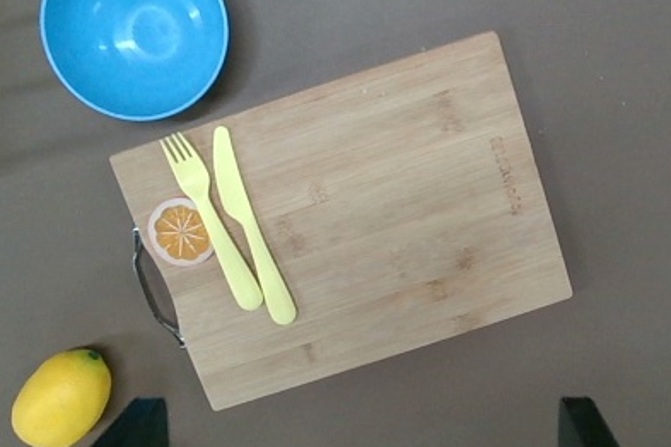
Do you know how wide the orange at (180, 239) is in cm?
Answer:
4.6
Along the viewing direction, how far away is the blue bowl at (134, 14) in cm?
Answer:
51.3
